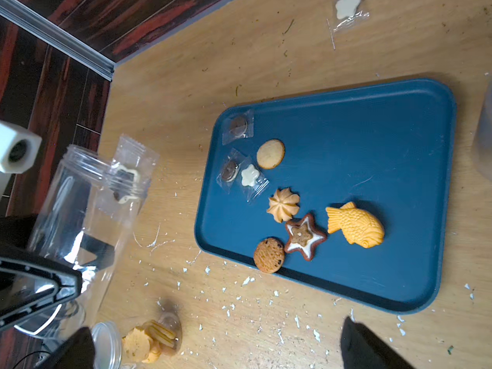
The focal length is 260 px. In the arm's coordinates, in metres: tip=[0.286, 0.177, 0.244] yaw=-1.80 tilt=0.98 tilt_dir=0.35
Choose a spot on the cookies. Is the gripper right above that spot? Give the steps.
Cookies: at (303, 236)
Going straight down, the gripper lands at: (357, 303)
Error right in the picture: about -0.047 m
Error up in the picture: about 0.065 m
Picture right, in the arm's axes = (cos(yaw), sin(yaw)) = (cos(-1.80), sin(-1.80)) = (-0.227, -0.974)
Picture up, in the arm's axes = (-sin(yaw), cos(yaw)) = (0.974, -0.227)
Move = error right * picture right + error up * picture up = -0.047 * (-0.227, -0.974) + 0.065 * (0.974, -0.227) = (0.074, 0.031) m
Target = tip + move = (0.286, 0.177) + (0.074, 0.031) = (0.360, 0.208) m
Length of the move = sqrt(0.074^2 + 0.031^2) = 0.080 m
Lined up (within 0.02 m)? 0.080 >= 0.02, so no
